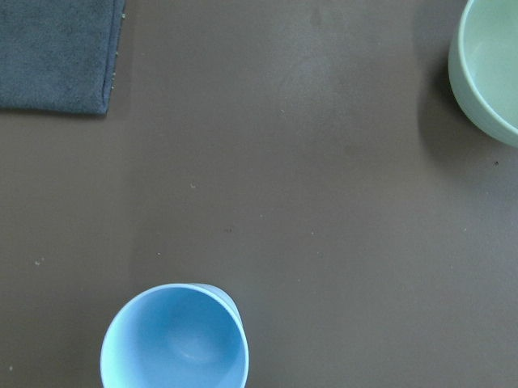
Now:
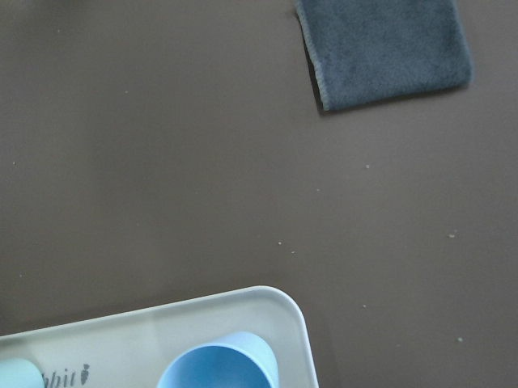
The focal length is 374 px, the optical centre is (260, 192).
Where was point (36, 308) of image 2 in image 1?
out of view
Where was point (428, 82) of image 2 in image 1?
[55, 102]
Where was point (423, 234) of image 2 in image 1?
[8, 254]
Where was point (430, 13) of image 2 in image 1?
[83, 33]
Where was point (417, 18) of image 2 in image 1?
[70, 34]
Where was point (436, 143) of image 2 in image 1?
[53, 166]
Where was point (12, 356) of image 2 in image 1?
out of view
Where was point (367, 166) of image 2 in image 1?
out of view
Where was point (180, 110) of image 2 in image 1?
out of view
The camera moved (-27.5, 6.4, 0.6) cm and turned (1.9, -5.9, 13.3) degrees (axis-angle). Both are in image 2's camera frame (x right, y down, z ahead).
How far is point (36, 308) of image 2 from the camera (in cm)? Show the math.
Same point in image 1: out of view, so can't triangulate
Depth by eye ≈ 33.6 cm
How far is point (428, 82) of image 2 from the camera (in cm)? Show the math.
Same point in image 1: (55, 102)
Lens distortion: small
Without the rotation = (55, 102) rotated by (-1.9, 5.9, -13.3) degrees = (91, 161)
Shift in x = 91 − 428 = -337 px
Pixels from centre = 91 − 260 = -169 px
Depth = (focal length × move right − pixels from centre × move ahead) ÷ shift = (374 × (-27.5) − (-169) × 0.6) ÷ (-337) = (-10285 − (-101.4)) ÷ (-337) = -10183.6 ÷ (-337) = 30.2 cm
